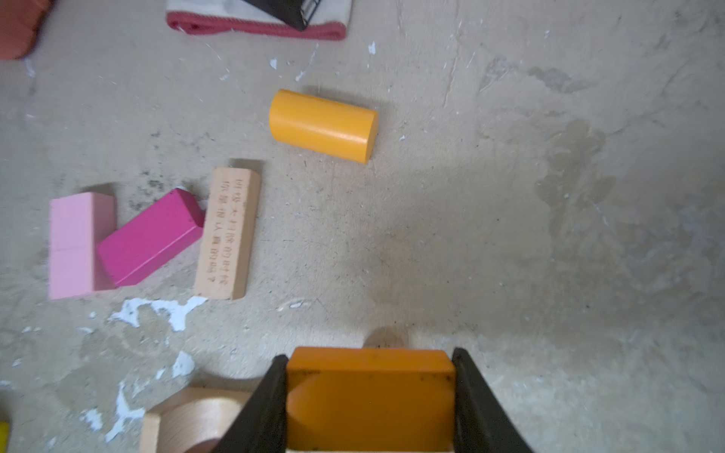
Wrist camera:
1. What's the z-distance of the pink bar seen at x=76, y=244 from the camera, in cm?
The camera is 15.8 cm from the pink bar seen at x=76, y=244.
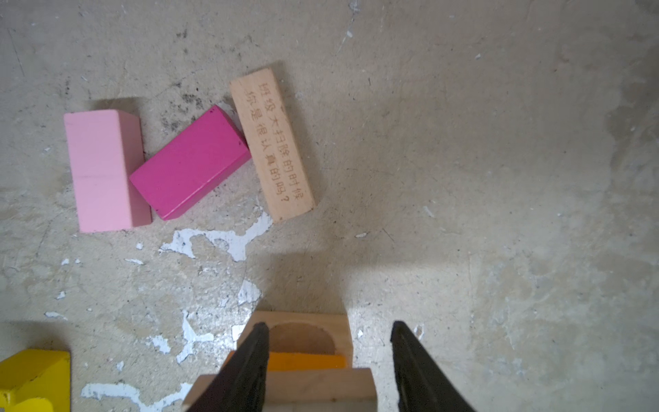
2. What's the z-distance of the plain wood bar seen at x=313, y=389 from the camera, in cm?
The camera is 8.5 cm from the plain wood bar seen at x=313, y=389.
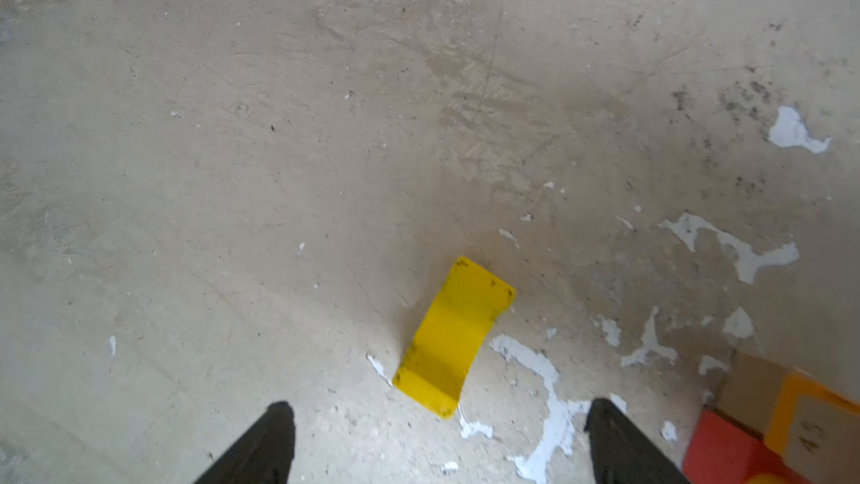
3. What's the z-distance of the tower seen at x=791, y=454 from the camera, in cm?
The camera is 12.9 cm from the tower seen at x=791, y=454.
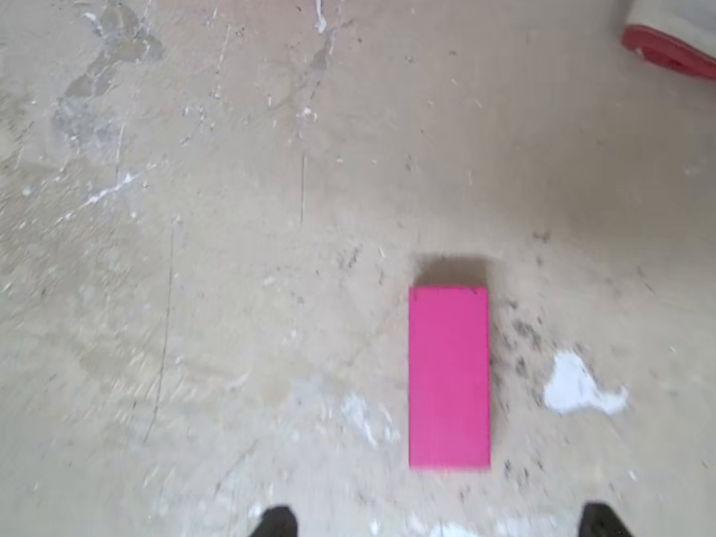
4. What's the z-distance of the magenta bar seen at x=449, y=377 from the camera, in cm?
The camera is 19.1 cm from the magenta bar seen at x=449, y=377.
